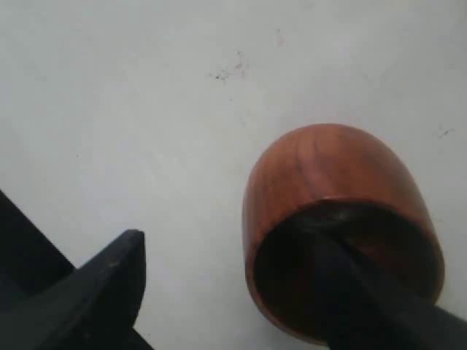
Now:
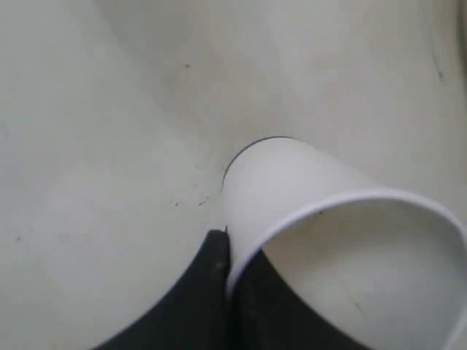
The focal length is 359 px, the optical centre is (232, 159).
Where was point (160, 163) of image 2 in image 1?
[456, 72]
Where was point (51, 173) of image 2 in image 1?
[325, 82]
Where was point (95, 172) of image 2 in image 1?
[375, 82]
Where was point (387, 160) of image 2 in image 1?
out of view
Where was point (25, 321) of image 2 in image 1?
hidden
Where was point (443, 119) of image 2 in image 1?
out of view
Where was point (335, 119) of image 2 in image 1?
out of view
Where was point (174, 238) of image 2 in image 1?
[444, 166]
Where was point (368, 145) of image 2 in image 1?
out of view
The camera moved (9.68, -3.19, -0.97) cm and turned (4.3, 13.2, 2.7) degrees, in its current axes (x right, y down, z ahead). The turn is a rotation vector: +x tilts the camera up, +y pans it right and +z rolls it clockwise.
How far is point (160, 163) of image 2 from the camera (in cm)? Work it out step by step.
Same point in image 1: (456, 72)
Lens distortion: small
With the camera's turn undone = (456, 72) rotated by (-4.3, -13.2, -2.7) degrees = (349, 100)
Disparity in x = 349 - 160 = 189 px
Pixels from centre = 349 - 232 = 117 px
Depth = (focal length * move right - pixels from centre * move ahead) / disparity = (359 * 9.68 - 117 * (-0.97)) / 189 = (3475.12 - (-113.49)) / 189 = 3588.61 / 189 = 19.0 cm
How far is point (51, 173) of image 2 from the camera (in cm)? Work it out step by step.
Same point in image 1: (325, 82)
Lens distortion: small
With the camera's turn undone = (325, 82) rotated by (-4.3, -13.2, -2.7) degrees = (237, 110)
Disparity in x = 237 - 51 = 186 px
Pixels from centre = 237 - 232 = 5 px
Depth = (focal length * move right - pixels from centre * move ahead) / disparity = (359 * 9.68 - 5 * (-0.97)) / 186 = (3475.12 - (-4.85)) / 186 = 3479.97 / 186 = 18.7 cm
